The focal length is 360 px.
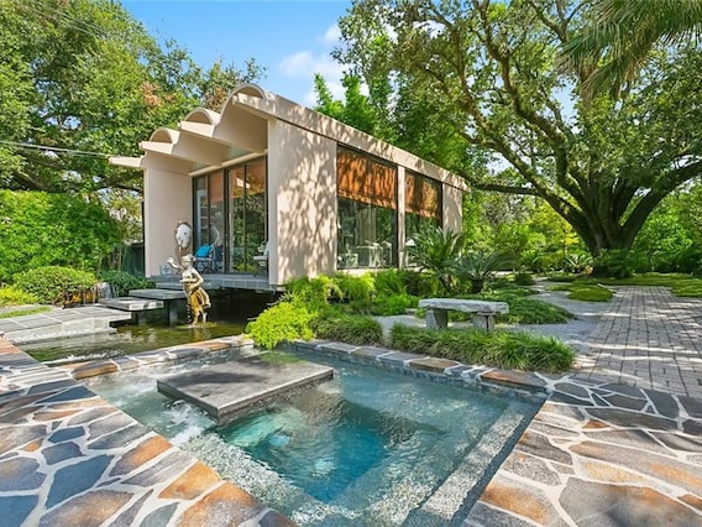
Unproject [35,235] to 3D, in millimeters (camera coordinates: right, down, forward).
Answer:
(-8616, -764, 10184)

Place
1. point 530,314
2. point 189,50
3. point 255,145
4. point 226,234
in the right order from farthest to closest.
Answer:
point 189,50
point 226,234
point 255,145
point 530,314

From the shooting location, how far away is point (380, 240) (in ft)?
34.7

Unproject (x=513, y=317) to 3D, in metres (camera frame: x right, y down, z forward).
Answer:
(2.96, 0.97, 6.51)

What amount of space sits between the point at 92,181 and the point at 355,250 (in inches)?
417

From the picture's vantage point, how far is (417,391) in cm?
380

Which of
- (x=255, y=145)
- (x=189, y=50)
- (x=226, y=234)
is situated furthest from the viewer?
(x=189, y=50)

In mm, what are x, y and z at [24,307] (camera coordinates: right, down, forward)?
(-7113, 954, 8128)

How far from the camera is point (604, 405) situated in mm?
2931

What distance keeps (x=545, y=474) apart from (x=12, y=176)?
17.3 meters

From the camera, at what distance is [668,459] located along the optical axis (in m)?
2.13

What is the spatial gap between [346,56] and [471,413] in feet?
41.6

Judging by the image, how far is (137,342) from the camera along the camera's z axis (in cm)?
606

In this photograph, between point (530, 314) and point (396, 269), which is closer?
point (530, 314)

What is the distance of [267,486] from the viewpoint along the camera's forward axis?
2.30 meters

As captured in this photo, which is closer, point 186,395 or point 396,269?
point 186,395

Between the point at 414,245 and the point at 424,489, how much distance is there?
28.8 feet

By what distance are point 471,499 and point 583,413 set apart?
4.41 feet

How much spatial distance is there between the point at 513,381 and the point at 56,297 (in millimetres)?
10578

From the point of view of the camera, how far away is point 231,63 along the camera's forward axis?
657 inches

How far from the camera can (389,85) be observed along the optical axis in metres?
15.3

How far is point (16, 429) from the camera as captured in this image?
2.64 m

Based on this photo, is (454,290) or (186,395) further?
(454,290)
